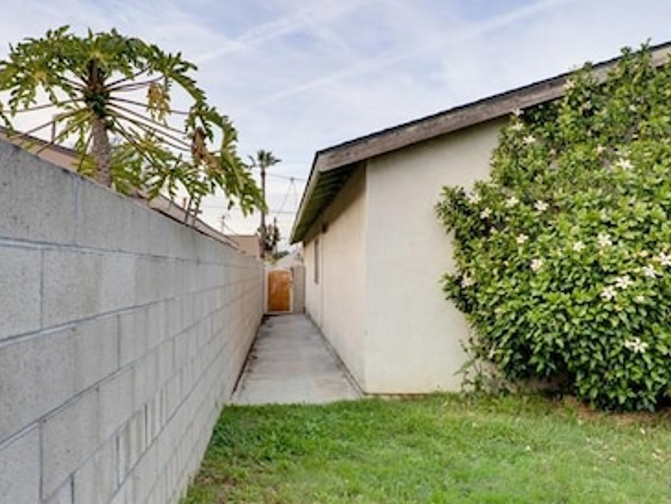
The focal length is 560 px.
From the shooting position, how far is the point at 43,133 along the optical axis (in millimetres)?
3246

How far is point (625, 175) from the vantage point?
5.72m

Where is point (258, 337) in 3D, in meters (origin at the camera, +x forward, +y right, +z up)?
(12.40, -1.77, -1.93)

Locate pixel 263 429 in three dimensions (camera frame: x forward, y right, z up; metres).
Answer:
(4.84, -0.64, -1.56)

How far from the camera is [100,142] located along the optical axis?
3.17m

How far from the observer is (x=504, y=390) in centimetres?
663

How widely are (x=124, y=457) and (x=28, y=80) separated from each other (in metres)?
2.08

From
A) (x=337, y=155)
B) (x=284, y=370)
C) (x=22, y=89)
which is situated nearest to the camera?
(x=22, y=89)

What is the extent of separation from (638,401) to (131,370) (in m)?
5.34

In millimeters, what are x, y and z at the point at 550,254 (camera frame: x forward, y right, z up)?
(5790, 2119, -34)

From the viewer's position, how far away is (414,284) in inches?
265

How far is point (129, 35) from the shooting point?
10.0ft

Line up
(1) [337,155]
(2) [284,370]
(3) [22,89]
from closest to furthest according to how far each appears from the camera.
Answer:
1. (3) [22,89]
2. (1) [337,155]
3. (2) [284,370]

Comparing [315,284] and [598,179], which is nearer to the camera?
[598,179]

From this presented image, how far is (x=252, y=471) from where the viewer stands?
12.7 feet

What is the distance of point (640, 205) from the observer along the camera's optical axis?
5.55 m

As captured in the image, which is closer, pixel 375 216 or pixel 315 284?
pixel 375 216

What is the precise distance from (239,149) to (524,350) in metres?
4.18

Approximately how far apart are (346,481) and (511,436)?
6.38 feet

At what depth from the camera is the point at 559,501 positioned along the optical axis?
3638mm

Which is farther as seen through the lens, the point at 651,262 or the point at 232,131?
the point at 651,262

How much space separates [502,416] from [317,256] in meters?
9.44

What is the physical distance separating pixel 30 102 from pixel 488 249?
15.7 feet
